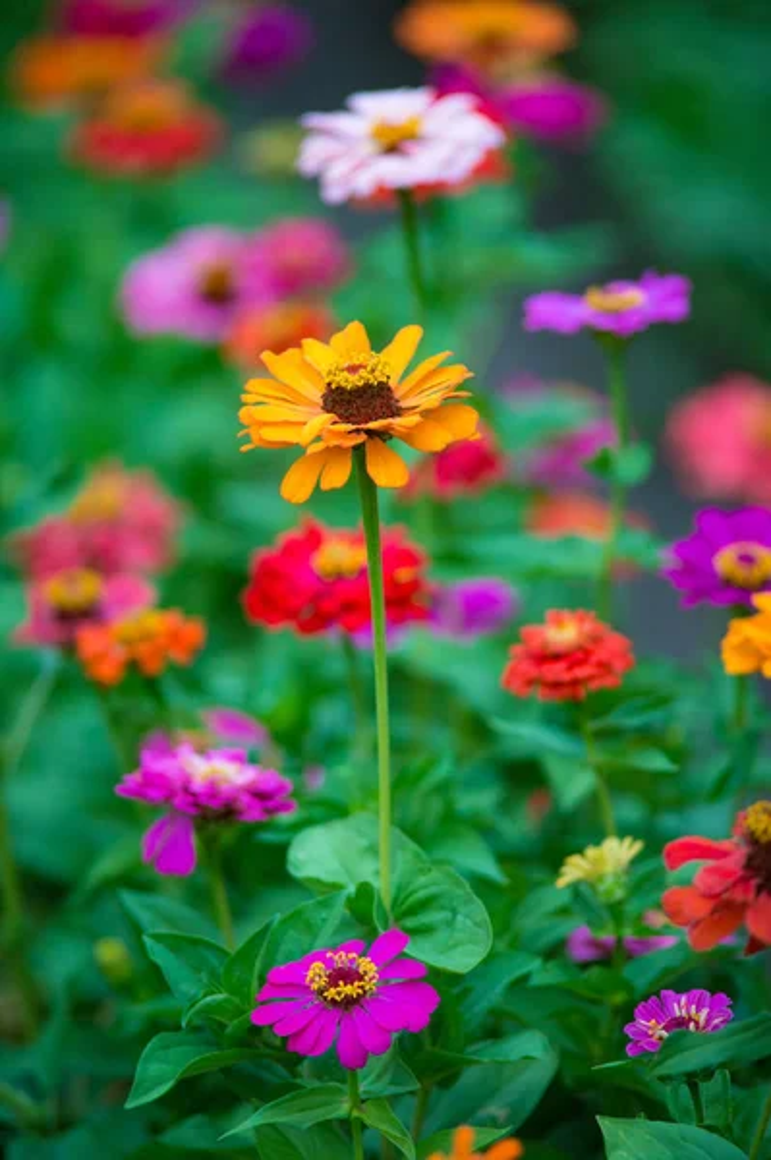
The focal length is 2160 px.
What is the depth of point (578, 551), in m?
0.846
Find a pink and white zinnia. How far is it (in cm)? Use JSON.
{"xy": [397, 144], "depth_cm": 78.1}
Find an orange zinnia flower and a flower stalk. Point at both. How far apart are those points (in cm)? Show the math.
Orange zinnia flower: pixel (354, 408), depth ≈ 59.7 cm
Flower stalk: pixel (379, 660), depth ≈ 60.9 cm
Offset in the image plane ≈ 7.0 cm
Depth offset = 60.9 - 59.7 = 1.2 cm
Straight-line distance = √(offset in the image plane² + depth offset²) = √(7.0² + 1.2²) = 7.1 cm
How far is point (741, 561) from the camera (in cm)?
68.3
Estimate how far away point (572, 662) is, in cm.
66.1
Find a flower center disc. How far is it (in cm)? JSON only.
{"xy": [360, 391], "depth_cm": 59.9}
